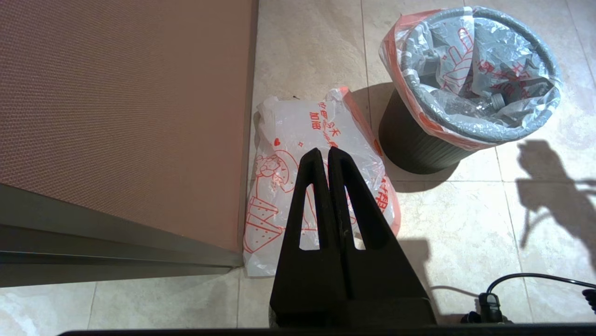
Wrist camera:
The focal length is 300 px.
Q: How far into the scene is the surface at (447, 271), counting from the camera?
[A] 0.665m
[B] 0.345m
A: A
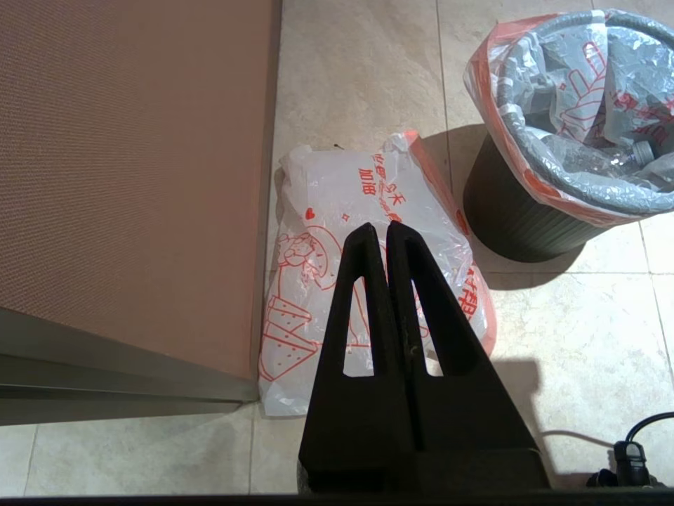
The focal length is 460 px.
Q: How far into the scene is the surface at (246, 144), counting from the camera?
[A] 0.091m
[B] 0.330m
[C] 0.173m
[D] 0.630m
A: D
